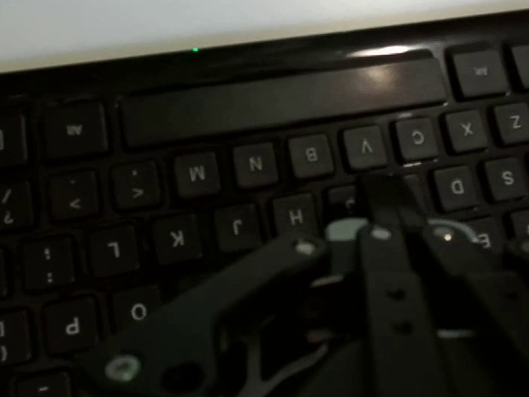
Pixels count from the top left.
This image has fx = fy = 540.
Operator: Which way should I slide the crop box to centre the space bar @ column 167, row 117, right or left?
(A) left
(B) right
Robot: A
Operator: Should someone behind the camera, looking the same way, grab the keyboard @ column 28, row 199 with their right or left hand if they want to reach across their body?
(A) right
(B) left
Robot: A
